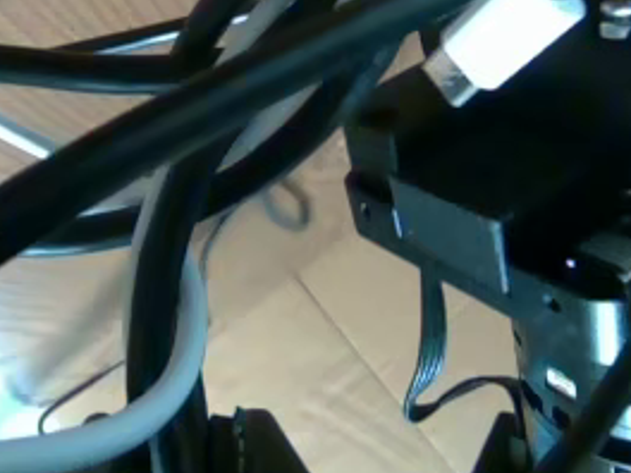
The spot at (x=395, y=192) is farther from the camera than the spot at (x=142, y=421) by 8 centimetres.
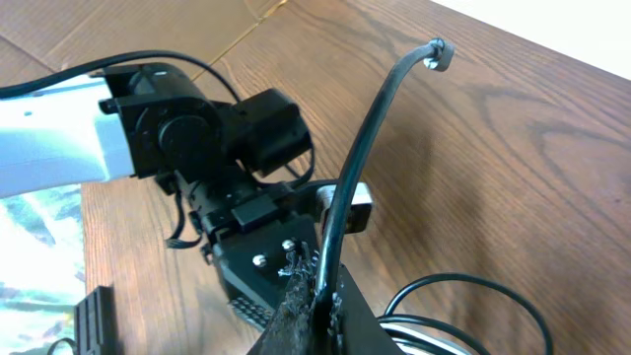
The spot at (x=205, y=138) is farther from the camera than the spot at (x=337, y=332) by 16 centimetres.
